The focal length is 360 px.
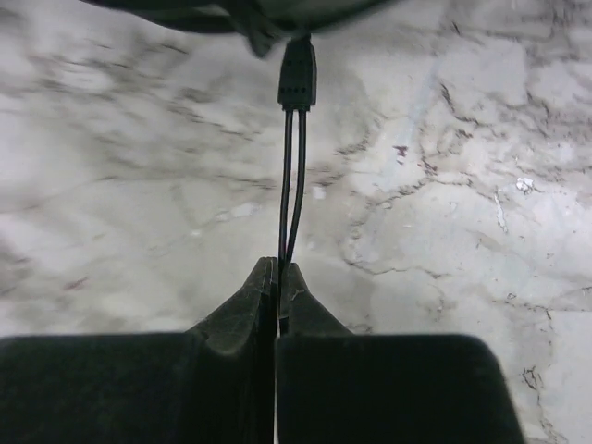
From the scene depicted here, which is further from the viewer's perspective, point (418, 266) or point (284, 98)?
point (418, 266)

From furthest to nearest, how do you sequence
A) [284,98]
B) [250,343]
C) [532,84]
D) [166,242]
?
[166,242]
[532,84]
[284,98]
[250,343]

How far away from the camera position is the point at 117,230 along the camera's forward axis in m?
0.205

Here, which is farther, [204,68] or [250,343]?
[204,68]

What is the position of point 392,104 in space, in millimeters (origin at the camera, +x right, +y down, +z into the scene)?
(46, -59, 179)

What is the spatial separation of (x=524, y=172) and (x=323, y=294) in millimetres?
118

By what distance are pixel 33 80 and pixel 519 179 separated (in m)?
0.263

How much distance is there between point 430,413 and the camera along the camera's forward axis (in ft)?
0.096

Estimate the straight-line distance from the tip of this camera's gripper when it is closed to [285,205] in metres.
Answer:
0.048

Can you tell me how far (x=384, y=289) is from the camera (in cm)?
19.2

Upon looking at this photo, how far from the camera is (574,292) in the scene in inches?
7.13

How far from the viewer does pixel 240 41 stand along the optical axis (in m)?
0.183

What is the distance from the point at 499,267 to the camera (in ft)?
0.603

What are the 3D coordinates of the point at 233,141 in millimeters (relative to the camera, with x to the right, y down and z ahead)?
(-34, -44, 191)

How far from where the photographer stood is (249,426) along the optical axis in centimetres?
6.9

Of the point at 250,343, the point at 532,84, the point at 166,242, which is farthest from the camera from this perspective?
the point at 166,242

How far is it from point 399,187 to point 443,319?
7.4 cm

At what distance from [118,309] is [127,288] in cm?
1.5

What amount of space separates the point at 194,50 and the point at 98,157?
0.080m

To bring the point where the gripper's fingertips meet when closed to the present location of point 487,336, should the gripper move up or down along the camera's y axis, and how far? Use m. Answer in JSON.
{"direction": "down", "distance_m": 0.039}

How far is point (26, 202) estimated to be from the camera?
0.687ft

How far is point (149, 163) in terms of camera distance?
197 millimetres

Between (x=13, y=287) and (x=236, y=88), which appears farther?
(x=13, y=287)

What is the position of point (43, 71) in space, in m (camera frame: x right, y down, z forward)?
(-0.141, -0.084, 0.197)

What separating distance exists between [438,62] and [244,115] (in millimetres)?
99

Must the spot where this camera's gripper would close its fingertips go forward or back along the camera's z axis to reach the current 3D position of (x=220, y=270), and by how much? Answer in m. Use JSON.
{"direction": "forward", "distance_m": 0.052}

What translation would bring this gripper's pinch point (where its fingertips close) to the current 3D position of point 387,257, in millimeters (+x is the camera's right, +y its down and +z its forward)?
(52, -2, 41)
